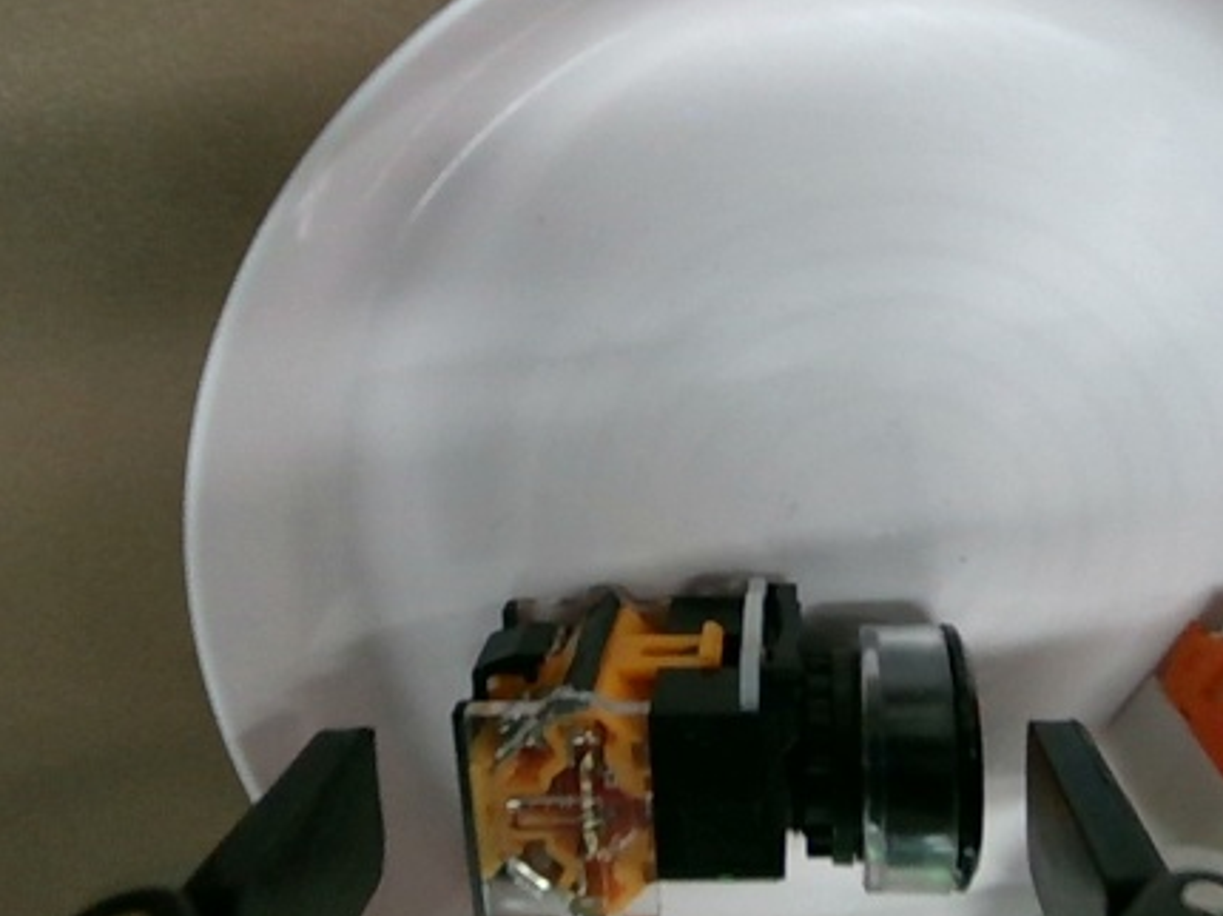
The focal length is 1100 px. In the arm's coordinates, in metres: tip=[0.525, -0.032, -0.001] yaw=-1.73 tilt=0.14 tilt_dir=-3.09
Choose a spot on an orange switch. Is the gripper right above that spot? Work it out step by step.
Orange switch: pixel (709, 749)
Where the gripper would land: (701, 743)
Gap right in the image ≈ 0.002 m
Gap up in the image ≈ 0.015 m
Image right, in the arm's axes = (cos(yaw), sin(yaw)) = (cos(-1.73), sin(-1.73)) = (-0.159, -0.987)
Image up, in the arm's axes = (-sin(yaw), cos(yaw)) = (0.987, -0.159)
Move = gap right × image right + gap up × image up = 0.002 × (-0.159, -0.987) + 0.015 × (0.987, -0.159) = (0.014, -0.004) m
Target = tip + move = (0.525, -0.032) + (0.014, -0.004) = (0.539, -0.036) m
Length of the move = √(0.014² + (-0.004)²) = 0.015 m
Lined up (within 0.02 m)? 0.015 < 0.02, so yes
